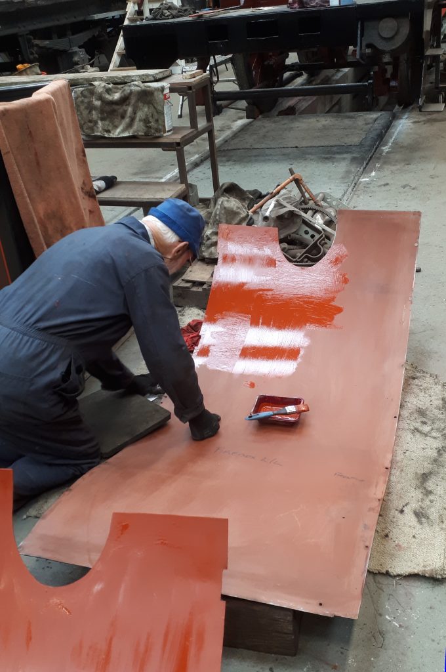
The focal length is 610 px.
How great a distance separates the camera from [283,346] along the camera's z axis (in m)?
3.08

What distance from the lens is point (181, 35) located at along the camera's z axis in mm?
6727

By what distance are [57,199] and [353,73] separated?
8.50 m

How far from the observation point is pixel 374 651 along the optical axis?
1865 millimetres

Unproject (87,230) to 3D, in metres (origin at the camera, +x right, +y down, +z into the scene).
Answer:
(-0.55, -0.43, 2.47)

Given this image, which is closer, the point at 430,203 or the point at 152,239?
the point at 152,239

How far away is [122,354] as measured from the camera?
12.0 ft

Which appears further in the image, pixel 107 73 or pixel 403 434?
pixel 107 73

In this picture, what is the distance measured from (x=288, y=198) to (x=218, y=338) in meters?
1.49

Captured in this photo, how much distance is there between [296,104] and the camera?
886 centimetres

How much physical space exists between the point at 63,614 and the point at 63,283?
1.16 m

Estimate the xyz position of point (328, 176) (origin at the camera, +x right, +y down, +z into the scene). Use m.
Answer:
(1.00, -1.52, 5.83)

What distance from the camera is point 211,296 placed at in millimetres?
3391

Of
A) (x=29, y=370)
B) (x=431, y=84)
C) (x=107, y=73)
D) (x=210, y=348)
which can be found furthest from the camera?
(x=431, y=84)

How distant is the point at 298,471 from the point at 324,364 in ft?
2.32

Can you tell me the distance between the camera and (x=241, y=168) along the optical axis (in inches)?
252

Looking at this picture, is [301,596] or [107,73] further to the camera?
[107,73]

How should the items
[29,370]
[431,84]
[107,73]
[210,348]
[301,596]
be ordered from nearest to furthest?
[301,596], [29,370], [210,348], [107,73], [431,84]

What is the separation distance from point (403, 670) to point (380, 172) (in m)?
4.87

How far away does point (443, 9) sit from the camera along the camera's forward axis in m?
7.67

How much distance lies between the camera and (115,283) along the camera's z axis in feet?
7.59

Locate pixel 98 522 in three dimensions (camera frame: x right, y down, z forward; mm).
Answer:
(-440, 661, 2166)

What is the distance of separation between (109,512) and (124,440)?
0.50 meters
